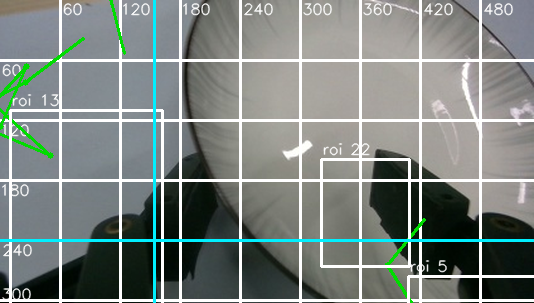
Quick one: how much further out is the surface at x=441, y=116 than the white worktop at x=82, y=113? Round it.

approx. 2 inches

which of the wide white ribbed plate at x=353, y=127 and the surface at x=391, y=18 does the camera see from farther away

the surface at x=391, y=18

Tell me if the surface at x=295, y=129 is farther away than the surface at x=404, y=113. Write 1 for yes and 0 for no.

0

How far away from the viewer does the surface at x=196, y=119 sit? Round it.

approx. 3 inches

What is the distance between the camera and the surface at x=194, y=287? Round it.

approx. 4 inches

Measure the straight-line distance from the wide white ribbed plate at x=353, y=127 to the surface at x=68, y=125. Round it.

approx. 5 inches

